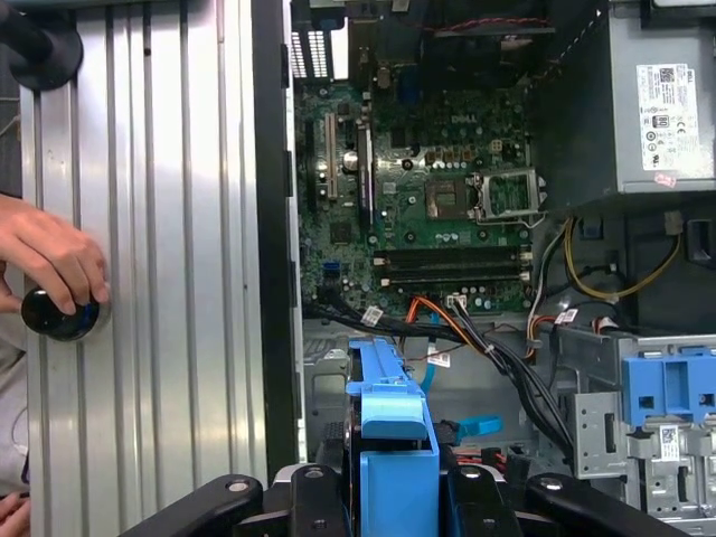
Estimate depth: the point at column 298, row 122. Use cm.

45.6 centimetres

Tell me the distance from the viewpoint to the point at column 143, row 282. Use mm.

472 millimetres

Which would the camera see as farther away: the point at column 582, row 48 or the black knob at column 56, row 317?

The black knob at column 56, row 317

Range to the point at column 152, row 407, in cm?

46.9 centimetres

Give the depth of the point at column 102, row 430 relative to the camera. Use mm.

467 millimetres

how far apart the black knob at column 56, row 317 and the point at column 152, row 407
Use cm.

13.3 centimetres

